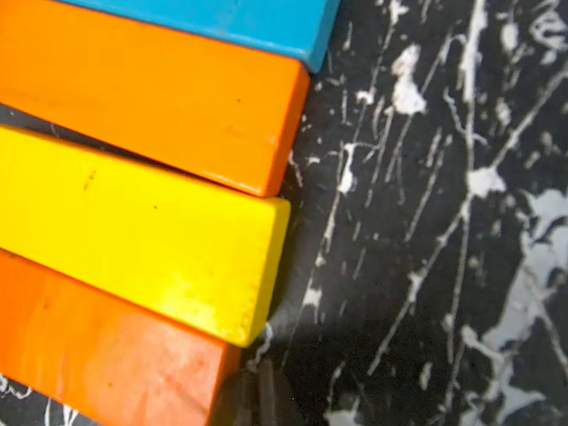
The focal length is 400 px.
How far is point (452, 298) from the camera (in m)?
0.087
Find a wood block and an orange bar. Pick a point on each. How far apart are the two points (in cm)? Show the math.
Wood block: pixel (145, 231), depth: about 9.4 cm
Orange bar: pixel (137, 371), depth: about 9.3 cm
Gap in the image plane: about 3.0 cm
Depth gap = 9.4 - 9.3 = 0.1 cm
Distance = sqrt(gap in the image plane^2 + depth gap^2) = sqrt(3.0^2 + 0.1^2) = 3.0 cm
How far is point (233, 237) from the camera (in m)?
0.088
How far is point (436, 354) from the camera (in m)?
0.087
